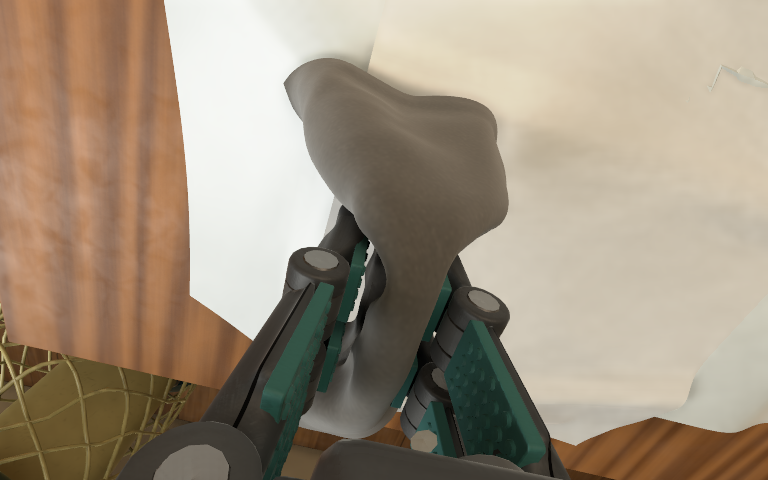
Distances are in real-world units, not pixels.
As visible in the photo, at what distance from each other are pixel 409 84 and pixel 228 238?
7.81 inches

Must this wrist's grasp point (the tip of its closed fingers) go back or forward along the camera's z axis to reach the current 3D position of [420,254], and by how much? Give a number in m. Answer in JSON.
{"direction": "back", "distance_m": 0.039}

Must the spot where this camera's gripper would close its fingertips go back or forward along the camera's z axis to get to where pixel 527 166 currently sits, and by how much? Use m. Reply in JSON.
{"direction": "forward", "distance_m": 0.111}

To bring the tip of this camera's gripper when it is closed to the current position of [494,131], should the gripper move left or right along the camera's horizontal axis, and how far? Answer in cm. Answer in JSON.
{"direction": "right", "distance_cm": 6.2}

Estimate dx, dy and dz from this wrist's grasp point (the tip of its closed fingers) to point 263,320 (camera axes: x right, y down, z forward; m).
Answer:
(-0.105, 0.051, 0.183)

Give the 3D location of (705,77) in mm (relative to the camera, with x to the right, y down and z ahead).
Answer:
(221, -112, 248)

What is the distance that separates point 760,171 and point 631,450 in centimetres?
39.7

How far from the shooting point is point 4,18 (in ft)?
0.963

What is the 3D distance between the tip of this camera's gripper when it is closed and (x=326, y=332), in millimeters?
41

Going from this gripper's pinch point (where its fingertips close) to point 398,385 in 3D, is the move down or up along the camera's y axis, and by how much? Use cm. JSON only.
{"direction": "down", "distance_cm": 2.3}

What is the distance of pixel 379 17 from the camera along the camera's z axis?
0.217 m

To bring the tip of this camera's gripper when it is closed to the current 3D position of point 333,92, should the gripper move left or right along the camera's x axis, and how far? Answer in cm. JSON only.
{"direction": "left", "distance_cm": 2.2}

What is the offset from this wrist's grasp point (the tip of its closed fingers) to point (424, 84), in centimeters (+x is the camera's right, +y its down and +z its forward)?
(2.6, -11.6, 8.9)

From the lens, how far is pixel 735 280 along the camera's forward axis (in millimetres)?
317

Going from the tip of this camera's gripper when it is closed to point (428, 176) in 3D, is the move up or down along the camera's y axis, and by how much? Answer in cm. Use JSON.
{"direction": "up", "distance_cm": 4.1}

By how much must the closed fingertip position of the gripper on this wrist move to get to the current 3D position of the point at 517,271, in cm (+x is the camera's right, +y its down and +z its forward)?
(10.7, 0.5, 15.0)

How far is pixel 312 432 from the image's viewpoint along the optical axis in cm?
155.9

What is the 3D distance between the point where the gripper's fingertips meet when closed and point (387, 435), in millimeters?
1635

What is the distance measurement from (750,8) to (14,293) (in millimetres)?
713

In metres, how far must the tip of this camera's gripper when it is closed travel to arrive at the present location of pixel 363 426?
0.045
